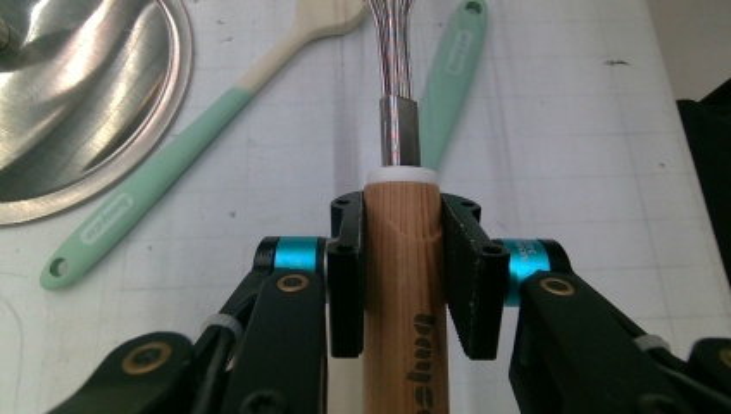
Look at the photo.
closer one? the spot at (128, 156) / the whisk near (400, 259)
whisk near (400, 259)
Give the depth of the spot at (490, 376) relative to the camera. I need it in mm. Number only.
138
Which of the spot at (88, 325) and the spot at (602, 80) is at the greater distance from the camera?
spot at (602, 80)
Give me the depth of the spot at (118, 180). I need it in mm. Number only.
155
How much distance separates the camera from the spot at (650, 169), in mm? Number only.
161
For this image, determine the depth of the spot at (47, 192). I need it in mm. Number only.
152
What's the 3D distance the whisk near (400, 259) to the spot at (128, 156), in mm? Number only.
137
